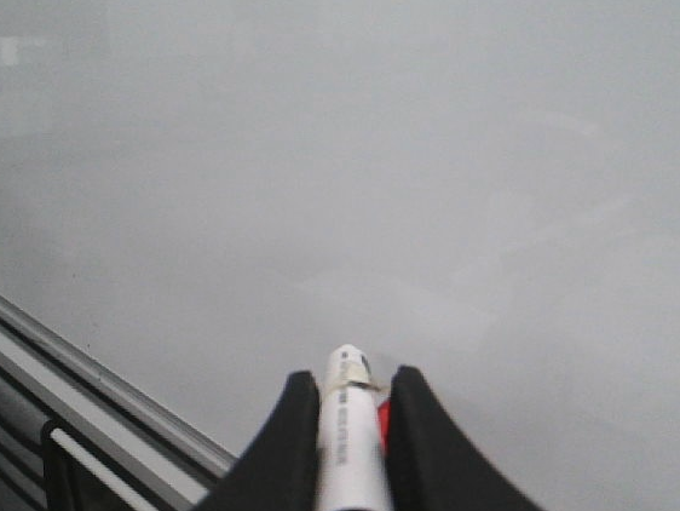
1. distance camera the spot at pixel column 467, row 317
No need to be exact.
approximately 226 mm
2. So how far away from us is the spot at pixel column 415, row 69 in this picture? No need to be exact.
approximately 210 mm
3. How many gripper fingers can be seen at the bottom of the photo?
Two
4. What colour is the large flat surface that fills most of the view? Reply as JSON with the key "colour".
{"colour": "light grey"}
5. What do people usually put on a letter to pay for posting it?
A postage stamp
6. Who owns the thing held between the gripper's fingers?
The photo can't show that.
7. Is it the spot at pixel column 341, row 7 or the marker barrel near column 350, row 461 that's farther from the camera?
the spot at pixel column 341, row 7
